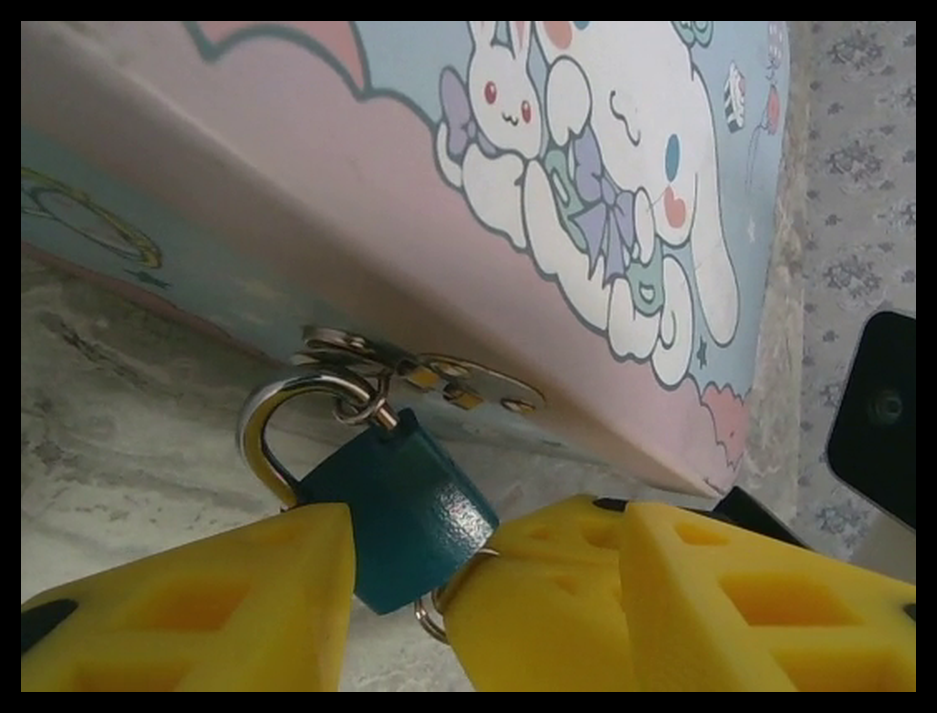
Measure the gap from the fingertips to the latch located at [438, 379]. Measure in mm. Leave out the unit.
23
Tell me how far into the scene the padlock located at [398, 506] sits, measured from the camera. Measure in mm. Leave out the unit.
90
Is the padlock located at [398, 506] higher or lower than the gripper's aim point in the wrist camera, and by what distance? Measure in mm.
up by 6
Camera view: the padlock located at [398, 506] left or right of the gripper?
left
